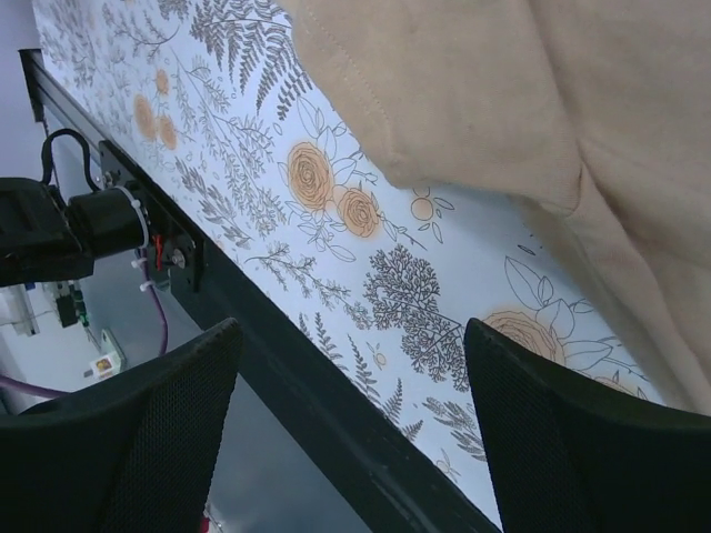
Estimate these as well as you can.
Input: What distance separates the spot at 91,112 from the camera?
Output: 46.5 centimeters
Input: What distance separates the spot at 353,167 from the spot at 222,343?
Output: 13.0 centimeters
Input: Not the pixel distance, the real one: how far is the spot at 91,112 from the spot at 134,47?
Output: 15.9 centimeters
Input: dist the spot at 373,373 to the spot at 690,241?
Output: 18.2 centimeters
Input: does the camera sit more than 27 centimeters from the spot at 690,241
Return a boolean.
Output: false
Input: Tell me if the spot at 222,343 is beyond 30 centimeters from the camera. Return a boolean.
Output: false
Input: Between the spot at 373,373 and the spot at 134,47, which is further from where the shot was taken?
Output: the spot at 134,47
